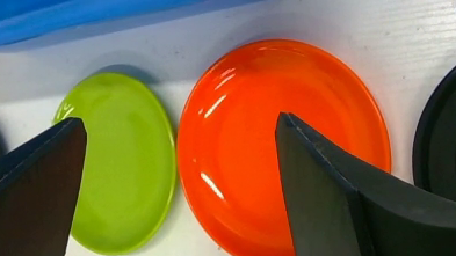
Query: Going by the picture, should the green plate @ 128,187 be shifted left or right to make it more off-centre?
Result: Left.
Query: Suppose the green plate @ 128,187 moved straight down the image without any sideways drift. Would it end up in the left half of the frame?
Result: Yes.
